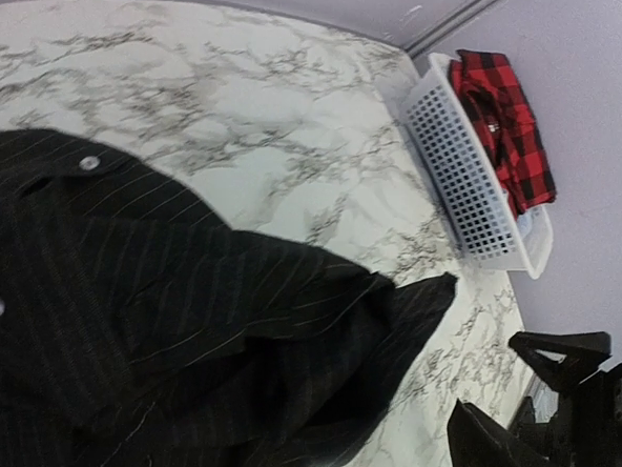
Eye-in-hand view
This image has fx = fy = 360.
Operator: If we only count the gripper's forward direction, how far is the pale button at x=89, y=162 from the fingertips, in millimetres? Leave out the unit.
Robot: 131
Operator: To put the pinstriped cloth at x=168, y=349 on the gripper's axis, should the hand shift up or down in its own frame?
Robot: down
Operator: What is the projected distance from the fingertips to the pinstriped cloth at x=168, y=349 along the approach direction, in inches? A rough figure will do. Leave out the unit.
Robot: 2
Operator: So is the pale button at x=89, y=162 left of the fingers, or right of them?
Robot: left
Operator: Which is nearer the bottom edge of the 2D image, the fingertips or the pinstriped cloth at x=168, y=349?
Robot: the fingertips
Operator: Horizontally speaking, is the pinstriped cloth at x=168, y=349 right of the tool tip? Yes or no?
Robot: no
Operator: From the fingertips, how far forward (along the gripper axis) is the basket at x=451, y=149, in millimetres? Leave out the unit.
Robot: 402
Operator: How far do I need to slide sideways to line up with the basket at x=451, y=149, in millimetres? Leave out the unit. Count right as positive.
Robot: +200
